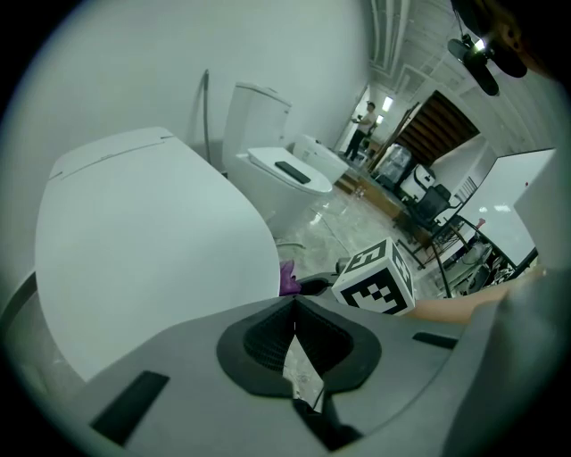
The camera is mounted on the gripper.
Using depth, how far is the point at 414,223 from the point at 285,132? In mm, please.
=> ~2799 millimetres
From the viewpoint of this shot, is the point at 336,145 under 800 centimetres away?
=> Yes
